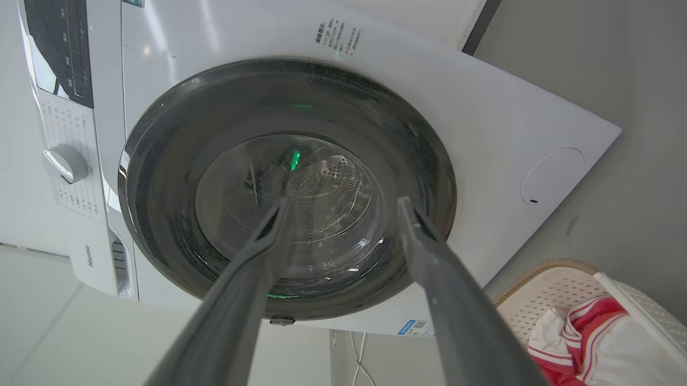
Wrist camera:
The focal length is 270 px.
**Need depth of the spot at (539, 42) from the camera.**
approx. 0.61 metres

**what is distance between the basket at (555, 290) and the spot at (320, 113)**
approx. 0.43 metres

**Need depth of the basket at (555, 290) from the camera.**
approx. 0.40 metres

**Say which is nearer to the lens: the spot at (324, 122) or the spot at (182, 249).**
the spot at (324, 122)

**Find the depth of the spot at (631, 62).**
approx. 0.42 metres

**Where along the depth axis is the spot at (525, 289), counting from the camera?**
approx. 0.42 metres

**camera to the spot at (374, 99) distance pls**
approx. 0.30 metres

